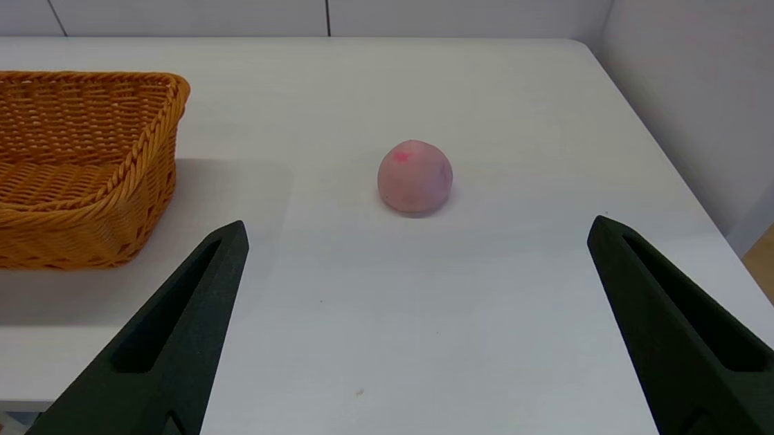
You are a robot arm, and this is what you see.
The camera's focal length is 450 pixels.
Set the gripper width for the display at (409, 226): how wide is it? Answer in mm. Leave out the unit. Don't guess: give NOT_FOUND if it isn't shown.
NOT_FOUND
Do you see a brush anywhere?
nope
